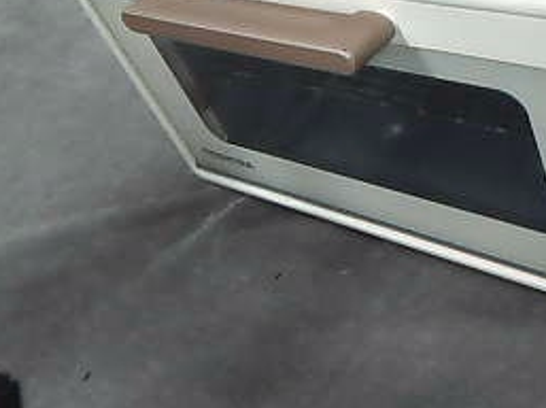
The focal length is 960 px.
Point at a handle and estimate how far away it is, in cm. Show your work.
Location: (326, 41)
Edges: (253, 56), (261, 4)
Span in the image = sqrt((261 - 253)^2 + (56 - 4)^2) = 53 px
Real span: about 2.2 cm
Distance from the camera = focal length * real span / span in the image = 960 * 2.2 / 53 = 39.8 cm
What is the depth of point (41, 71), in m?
0.800
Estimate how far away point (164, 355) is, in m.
0.538
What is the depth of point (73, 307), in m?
0.591
